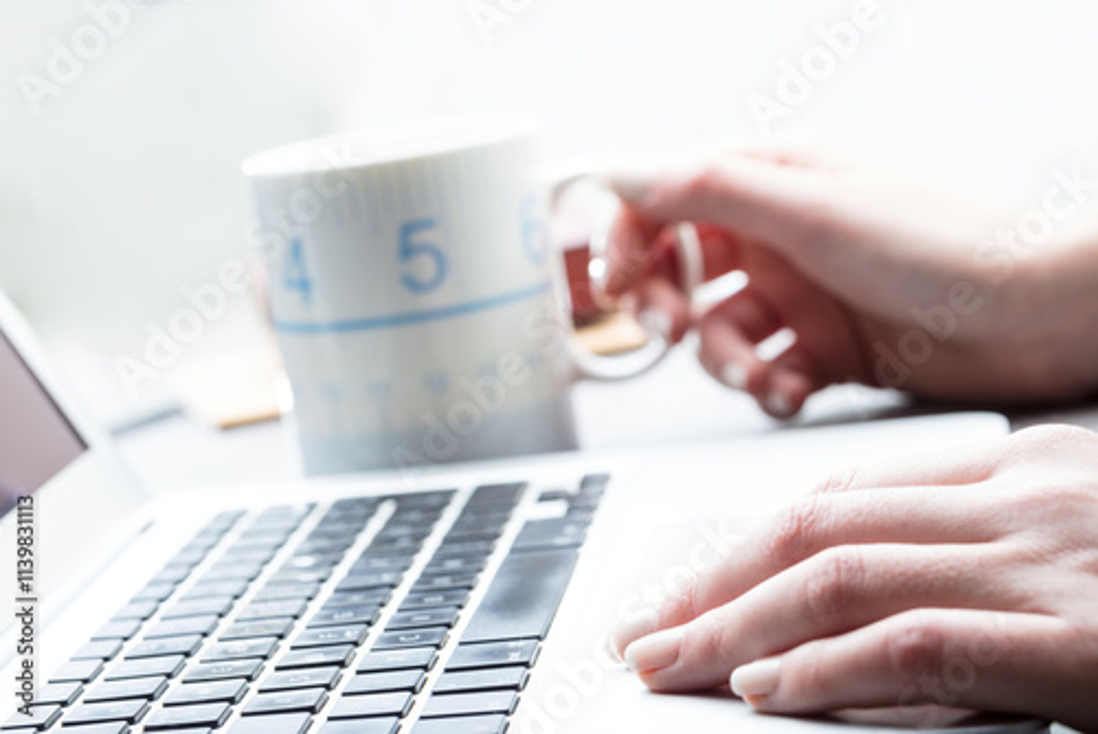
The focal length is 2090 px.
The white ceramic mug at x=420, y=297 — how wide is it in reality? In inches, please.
Approximately 3.6 in.
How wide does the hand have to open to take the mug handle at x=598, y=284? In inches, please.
Close to 1.2 in.
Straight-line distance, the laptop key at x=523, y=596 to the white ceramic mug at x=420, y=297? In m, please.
Roughly 0.115 m in a straight line.
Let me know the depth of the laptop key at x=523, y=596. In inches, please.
The depth is 17.4 in.
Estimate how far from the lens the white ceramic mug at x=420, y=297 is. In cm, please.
Close to 53.2 cm.
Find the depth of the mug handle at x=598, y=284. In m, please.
Looks like 0.620 m.
